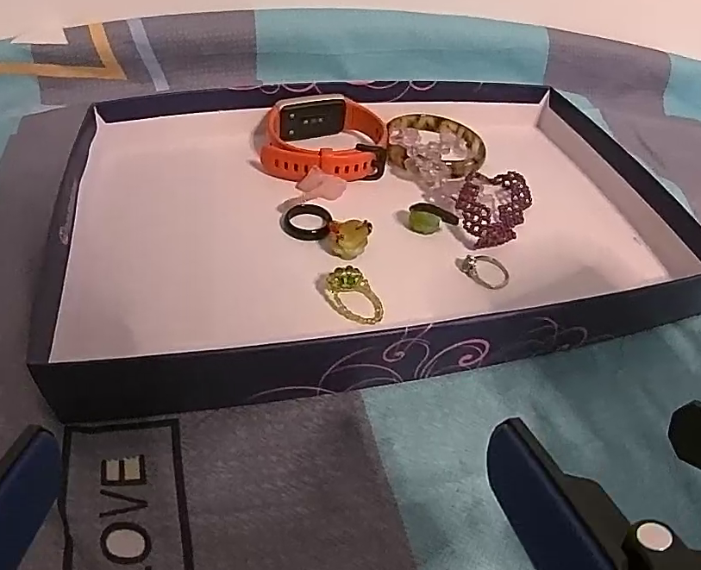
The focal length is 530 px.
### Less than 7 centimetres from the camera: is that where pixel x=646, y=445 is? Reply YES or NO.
NO

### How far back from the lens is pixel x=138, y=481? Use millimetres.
Its depth is about 146 millimetres.

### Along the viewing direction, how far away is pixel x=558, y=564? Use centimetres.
About 8.0 centimetres.

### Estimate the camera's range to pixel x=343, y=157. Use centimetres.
Roughly 25.6 centimetres.

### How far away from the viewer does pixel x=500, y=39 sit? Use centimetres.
Approximately 40.2 centimetres.

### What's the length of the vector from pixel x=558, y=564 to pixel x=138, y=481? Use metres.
I'd say 0.122 metres.

